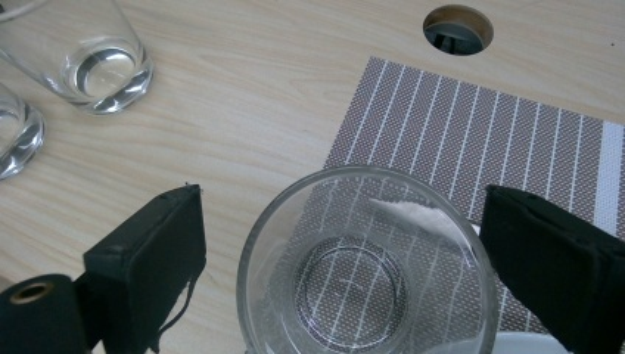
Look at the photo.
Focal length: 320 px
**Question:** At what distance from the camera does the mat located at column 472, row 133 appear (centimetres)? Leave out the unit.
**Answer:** 20.1

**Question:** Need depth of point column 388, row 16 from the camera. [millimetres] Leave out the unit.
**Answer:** 243

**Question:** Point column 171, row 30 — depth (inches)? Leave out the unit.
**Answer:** 9.9

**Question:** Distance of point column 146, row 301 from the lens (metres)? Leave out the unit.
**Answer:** 0.063

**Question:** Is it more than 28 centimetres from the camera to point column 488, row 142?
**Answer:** no

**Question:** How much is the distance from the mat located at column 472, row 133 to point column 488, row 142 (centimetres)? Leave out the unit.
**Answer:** 1.1

